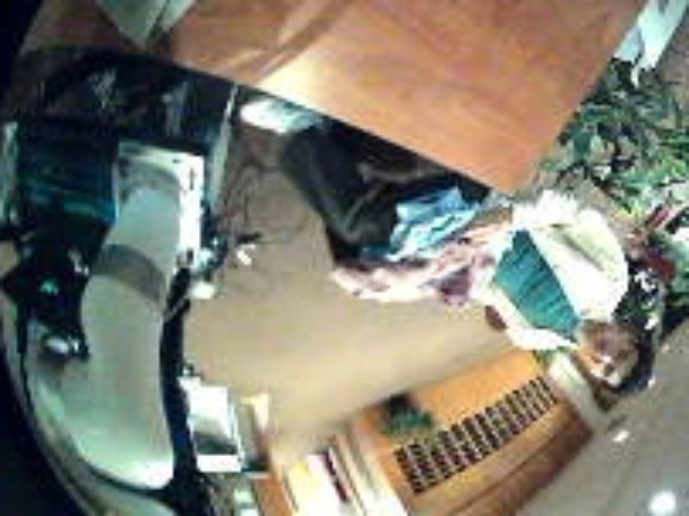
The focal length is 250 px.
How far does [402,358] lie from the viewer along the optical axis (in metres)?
3.018

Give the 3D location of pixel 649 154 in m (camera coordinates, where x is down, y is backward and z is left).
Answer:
(-0.268, -0.308, -0.794)

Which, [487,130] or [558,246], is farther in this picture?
[558,246]

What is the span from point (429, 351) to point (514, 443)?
9.848 ft

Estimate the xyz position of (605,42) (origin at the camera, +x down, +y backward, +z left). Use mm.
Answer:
(-344, -159, -373)

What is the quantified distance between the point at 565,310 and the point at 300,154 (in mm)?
961

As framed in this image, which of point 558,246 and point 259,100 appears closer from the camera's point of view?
point 558,246

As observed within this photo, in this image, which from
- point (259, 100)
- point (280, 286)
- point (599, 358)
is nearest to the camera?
point (599, 358)

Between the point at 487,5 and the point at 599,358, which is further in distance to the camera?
the point at 599,358

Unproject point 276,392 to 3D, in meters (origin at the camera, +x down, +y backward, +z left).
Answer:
(1.458, -2.793, 0.827)

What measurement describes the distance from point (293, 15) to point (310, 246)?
4.186ft

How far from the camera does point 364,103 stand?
0.799 ft

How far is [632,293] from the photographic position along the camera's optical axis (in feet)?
10.545

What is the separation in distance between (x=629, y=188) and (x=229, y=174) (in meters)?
1.490

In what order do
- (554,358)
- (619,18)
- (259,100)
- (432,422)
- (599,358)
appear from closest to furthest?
1. (619,18)
2. (599,358)
3. (259,100)
4. (432,422)
5. (554,358)

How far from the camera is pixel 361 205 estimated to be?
0.628 metres

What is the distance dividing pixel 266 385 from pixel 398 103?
293.7 cm

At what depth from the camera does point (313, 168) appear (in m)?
0.710

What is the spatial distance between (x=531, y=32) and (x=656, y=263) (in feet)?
6.479

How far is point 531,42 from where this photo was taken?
18.6 cm

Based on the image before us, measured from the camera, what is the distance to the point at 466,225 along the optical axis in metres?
0.596

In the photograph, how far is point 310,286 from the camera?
1684 mm

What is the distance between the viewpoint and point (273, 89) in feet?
0.726
